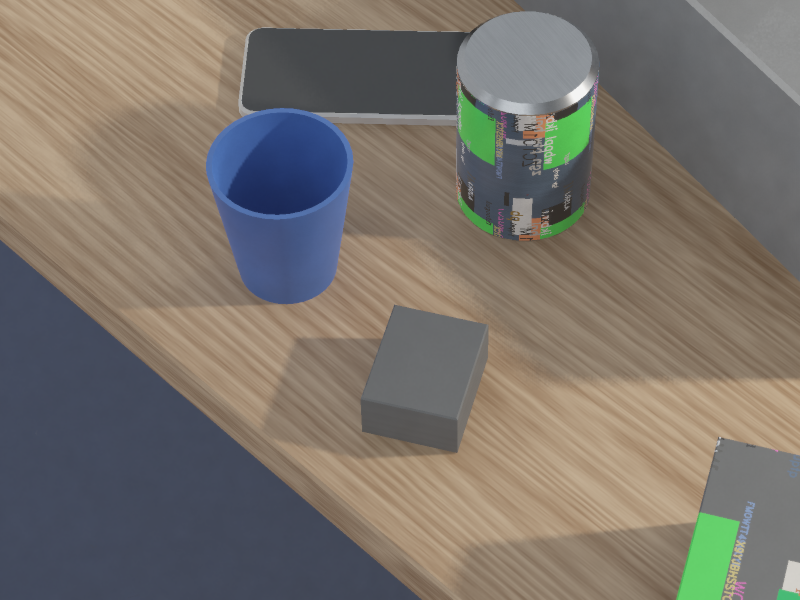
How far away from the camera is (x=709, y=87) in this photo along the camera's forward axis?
1262 millimetres

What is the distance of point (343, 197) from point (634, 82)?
0.680 feet

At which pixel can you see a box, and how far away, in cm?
[425,378], 120.4 cm

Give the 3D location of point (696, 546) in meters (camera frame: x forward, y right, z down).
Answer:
(1.088, 0.136, 0.113)

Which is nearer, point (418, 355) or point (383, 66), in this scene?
point (418, 355)

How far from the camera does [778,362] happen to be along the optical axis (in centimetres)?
124.5

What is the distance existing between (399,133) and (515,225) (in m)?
0.106

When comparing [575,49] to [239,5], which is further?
[239,5]

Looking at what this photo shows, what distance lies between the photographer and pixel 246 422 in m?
1.228

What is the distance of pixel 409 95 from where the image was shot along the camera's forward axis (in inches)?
53.31

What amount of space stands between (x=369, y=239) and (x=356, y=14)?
0.565ft

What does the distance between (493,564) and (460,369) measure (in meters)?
0.103

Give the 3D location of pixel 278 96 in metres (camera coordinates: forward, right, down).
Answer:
(1.355, -0.069, -0.116)

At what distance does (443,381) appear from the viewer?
120.3 centimetres

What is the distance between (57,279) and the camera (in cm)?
130.9

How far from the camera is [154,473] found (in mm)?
2142

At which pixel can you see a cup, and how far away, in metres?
(280, 182), 1.278 metres

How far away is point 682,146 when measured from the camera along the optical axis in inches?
51.90
